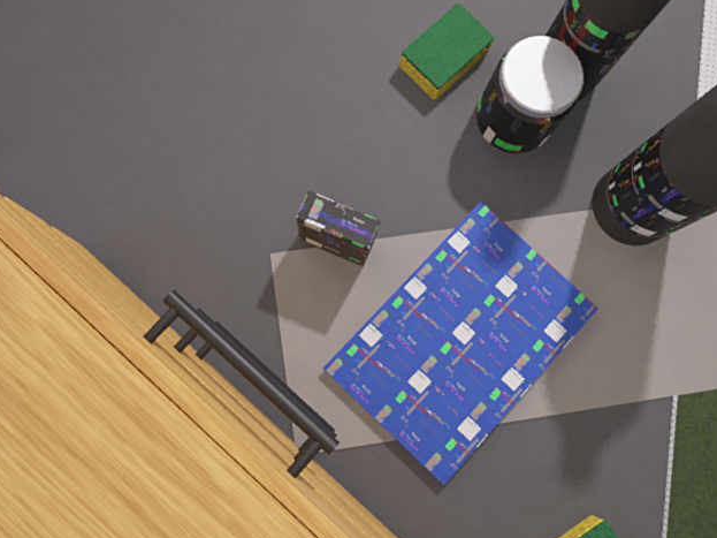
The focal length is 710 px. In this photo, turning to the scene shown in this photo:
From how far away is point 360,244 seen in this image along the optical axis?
0.635 metres

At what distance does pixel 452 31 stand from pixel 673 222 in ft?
0.974

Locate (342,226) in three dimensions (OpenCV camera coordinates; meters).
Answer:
(-0.014, -0.038, 0.637)

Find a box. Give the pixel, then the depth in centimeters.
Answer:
(336, 228), 63.7 centimeters

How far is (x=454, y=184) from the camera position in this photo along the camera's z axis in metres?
0.747

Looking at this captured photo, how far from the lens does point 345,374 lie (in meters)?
0.693

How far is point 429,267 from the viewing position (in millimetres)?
716

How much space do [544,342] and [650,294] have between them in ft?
0.422

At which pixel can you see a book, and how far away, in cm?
(460, 341), 70.4 cm

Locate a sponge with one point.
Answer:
(445, 51)

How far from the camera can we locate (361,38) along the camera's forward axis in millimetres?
773

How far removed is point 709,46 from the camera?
5.051ft

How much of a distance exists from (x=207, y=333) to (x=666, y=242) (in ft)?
1.683

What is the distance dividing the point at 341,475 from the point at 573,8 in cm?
48.7

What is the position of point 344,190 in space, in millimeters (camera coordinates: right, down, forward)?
(-14, -82, 741)

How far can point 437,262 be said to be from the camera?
718 mm

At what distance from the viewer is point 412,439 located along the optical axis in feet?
2.247
